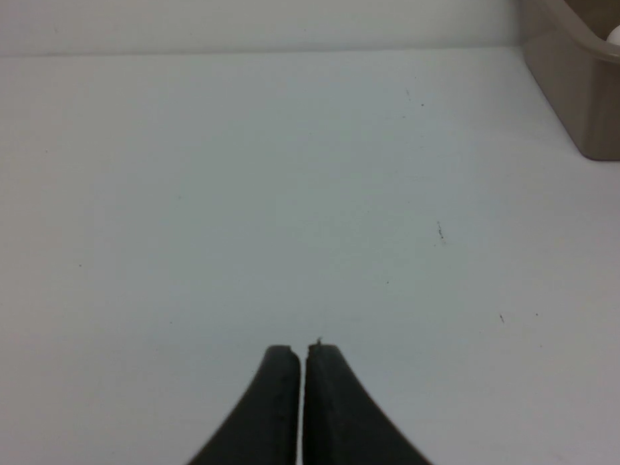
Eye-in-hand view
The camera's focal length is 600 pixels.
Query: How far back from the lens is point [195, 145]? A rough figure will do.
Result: 17 inches.
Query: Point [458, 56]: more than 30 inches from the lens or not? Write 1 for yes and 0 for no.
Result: 0
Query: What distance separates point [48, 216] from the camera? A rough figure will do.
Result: 15 inches.
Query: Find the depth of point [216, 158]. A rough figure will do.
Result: 17 inches.
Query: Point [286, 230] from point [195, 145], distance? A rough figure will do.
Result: 5 inches.
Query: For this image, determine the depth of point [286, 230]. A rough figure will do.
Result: 14 inches.
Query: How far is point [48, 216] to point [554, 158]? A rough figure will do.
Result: 13 inches.
